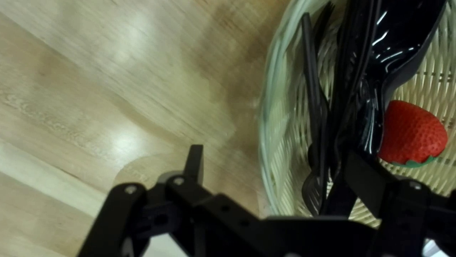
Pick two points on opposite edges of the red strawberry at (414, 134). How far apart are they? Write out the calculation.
Actual size ~ 3.9 cm
Edges: (410, 162), (419, 107)
Size in the image = sqrt((419 - 410)**2 + (162 - 107)**2) = 56 px
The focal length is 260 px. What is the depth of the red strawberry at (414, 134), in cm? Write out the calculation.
Distance = focal length * actual size / size in the image = 260 * 3.9 / 56 = 18.1 cm
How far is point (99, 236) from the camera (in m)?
0.08
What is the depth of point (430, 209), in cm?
10.7
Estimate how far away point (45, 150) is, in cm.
19.2
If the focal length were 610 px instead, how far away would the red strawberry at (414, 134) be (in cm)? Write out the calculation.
Distance = focal length * actual size / size in the image = 610 * 3.9 / 56 = 42.5 cm
